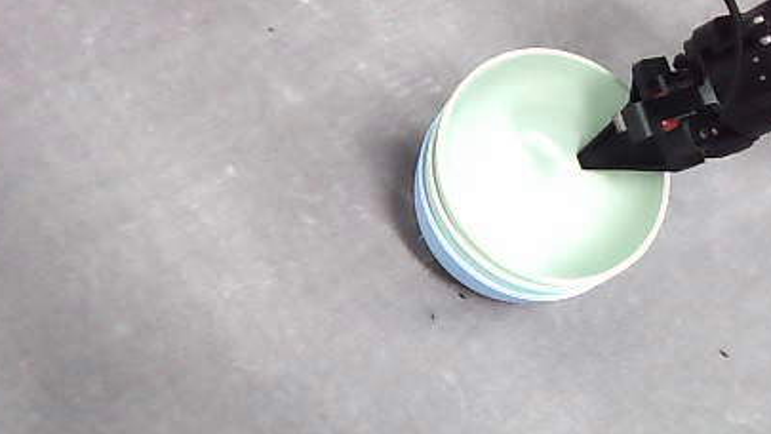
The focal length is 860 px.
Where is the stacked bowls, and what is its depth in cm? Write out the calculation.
Pixel: (539, 174)
Edges: (478, 67), (585, 290)
Span in pixels = √((585 - 478)² + (290 - 67)²) = 247 px
Physical span ≈ 14.3 cm
Depth = focal length × physical span / span in pixels = 860 × 14.3 / 247 = 49.8 cm
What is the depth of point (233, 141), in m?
0.576
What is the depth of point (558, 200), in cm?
53.4
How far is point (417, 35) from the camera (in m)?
0.635
